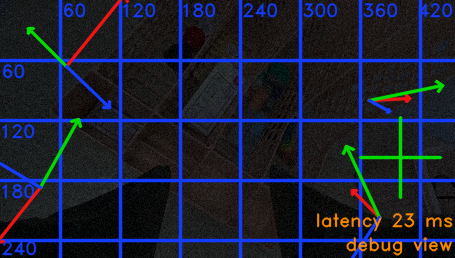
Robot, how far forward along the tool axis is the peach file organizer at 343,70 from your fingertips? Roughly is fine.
6 inches
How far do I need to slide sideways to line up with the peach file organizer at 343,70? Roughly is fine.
6 inches right
